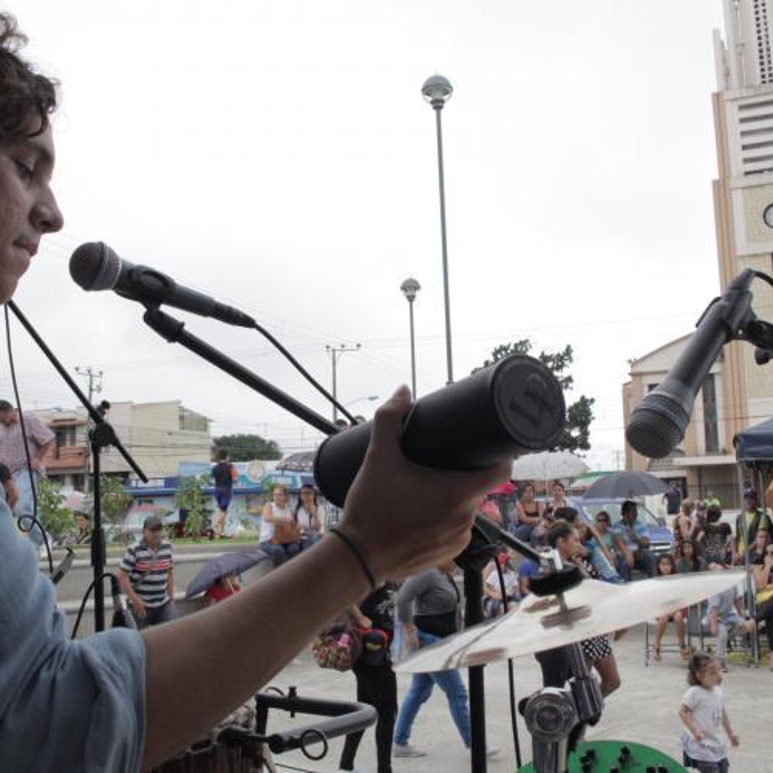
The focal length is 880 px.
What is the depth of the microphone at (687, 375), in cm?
179.1
